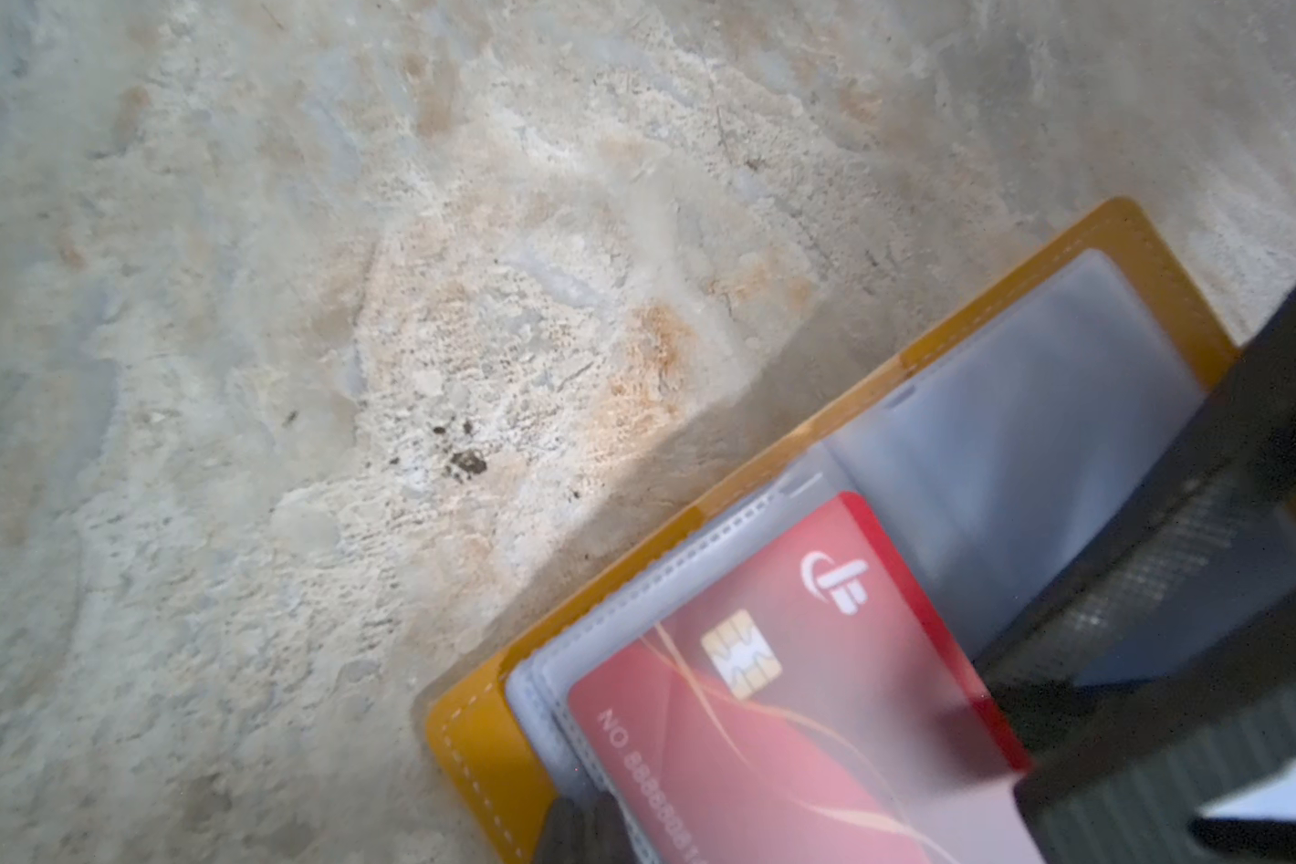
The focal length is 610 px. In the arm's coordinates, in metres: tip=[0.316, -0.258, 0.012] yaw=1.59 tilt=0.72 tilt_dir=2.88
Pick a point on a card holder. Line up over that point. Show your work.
Card holder: at (485, 749)
Spot straight below the gripper: (562, 816)
Gap right in the picture ≈ -0.013 m
Gap up in the picture ≈ 0.011 m
Picture right, in the arm's axes = (cos(yaw), sin(yaw)) = (cos(1.59), sin(1.59)) = (-0.019, 1.000)
Picture up, in the arm's axes = (-sin(yaw), cos(yaw)) = (-1.000, -0.019)
Move = gap right × picture right + gap up × picture up = -0.013 × (-0.019, 1.000) + 0.011 × (-1.000, -0.019) = (-0.011, -0.013) m
Target = tip + move = (0.316, -0.258) + (-0.011, -0.013) = (0.305, -0.271) m
Length of the move = √((-0.011)² + (-0.013)²) = 0.017 m
Lined up before the move (within 0.02 m)? 0.017 < 0.02, so yes
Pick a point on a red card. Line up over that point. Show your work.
Red card: at (778, 749)
Spot straight below the gripper: (562, 816)
Gap right in the picture ≈ 0.028 m
Gap up in the picture ≈ 0.012 m
Picture right, in the arm's axes = (cos(yaw), sin(yaw)) = (cos(1.59), sin(1.59)) = (-0.019, 1.000)
Picture up, in the arm's axes = (-sin(yaw), cos(yaw)) = (-1.000, -0.019)
Move = gap right × picture right + gap up × picture up = 0.028 × (-0.019, 1.000) + 0.012 × (-1.000, -0.019) = (-0.013, 0.028) m
Target = tip + move = (0.316, -0.258) + (-0.013, 0.028) = (0.303, -0.230) m
Length of the move = √((-0.013)² + 0.028²) = 0.031 m
Lined up before the move (within 0.02 m)? 0.031 ≥ 0.02, so no
